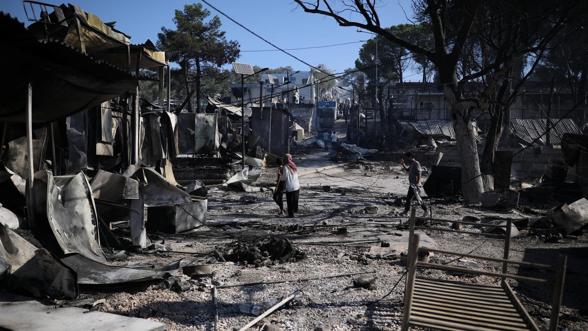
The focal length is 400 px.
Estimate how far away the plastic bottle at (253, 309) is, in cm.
415.6
